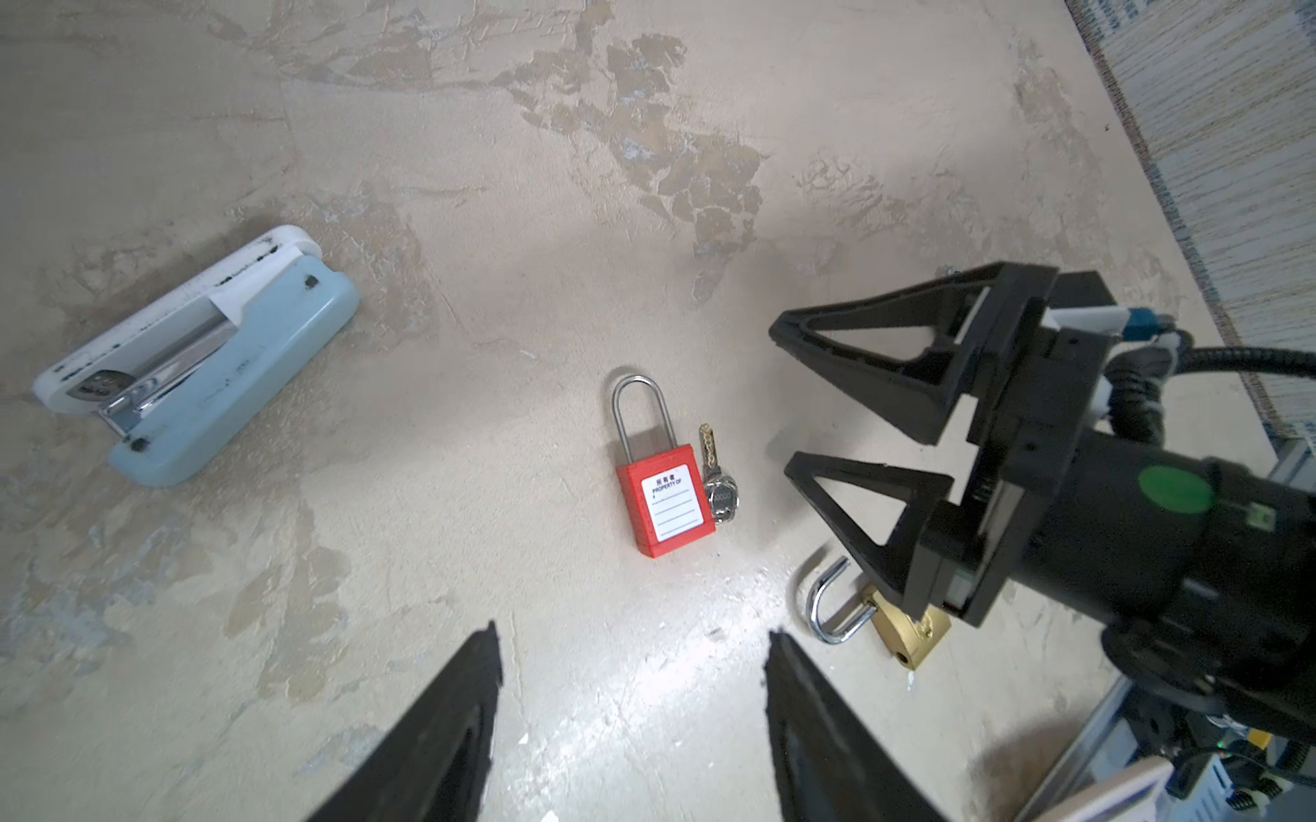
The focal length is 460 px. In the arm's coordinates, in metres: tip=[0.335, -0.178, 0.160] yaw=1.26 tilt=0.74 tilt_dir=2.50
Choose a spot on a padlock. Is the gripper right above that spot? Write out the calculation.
Padlock: at (669, 509)
Where the gripper would land: (544, 573)
Gap right in the picture ≈ 0.059 m
Gap up in the picture ≈ 0.028 m
Picture right, in the arm's axes = (cos(yaw), sin(yaw)) = (cos(1.26), sin(1.26)) = (0.306, 0.952)
Picture up, in the arm's axes = (-sin(yaw), cos(yaw)) = (-0.952, 0.306)
Move = gap right × picture right + gap up × picture up = 0.059 × (0.306, 0.952) + 0.028 × (-0.952, 0.306) = (-0.009, 0.065) m
Target = tip + move = (0.335, -0.178) + (-0.009, 0.065) = (0.326, -0.113) m
Length of the move = √((-0.009)² + 0.065²) = 0.066 m
Lined up (within 0.02 m)? 0.066 ≥ 0.02, so no
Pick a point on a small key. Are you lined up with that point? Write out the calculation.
Small key: at (720, 486)
Where the gripper would land: (544, 573)
Gap right in the picture ≈ 0.098 m
Gap up in the picture ≈ 0.040 m
Picture right, in the arm's axes = (cos(yaw), sin(yaw)) = (cos(1.26), sin(1.26)) = (0.306, 0.952)
Picture up, in the arm's axes = (-sin(yaw), cos(yaw)) = (-0.952, 0.306)
Move = gap right × picture right + gap up × picture up = 0.098 × (0.306, 0.952) + 0.040 × (-0.952, 0.306) = (-0.008, 0.106) m
Target = tip + move = (0.335, -0.178) + (-0.008, 0.106) = (0.327, -0.072) m
Length of the move = √((-0.008)² + 0.106²) = 0.106 m
Lined up (within 0.02 m)? 0.106 ≥ 0.02, so no
